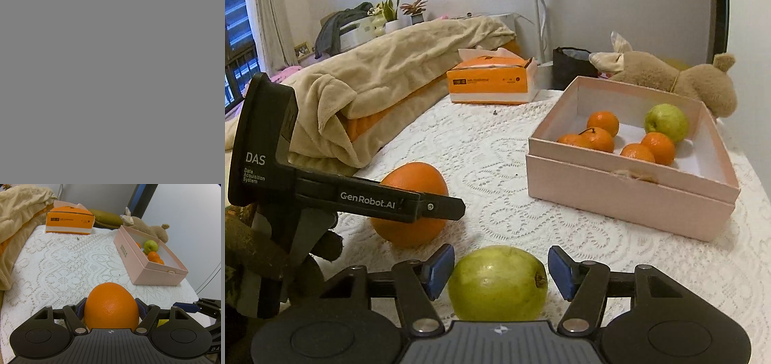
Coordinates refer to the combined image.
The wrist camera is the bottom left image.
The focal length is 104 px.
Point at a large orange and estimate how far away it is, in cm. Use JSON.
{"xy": [111, 307], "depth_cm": 9.2}
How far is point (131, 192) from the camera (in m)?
1.441
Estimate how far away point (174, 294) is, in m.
0.261
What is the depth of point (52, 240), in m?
0.238
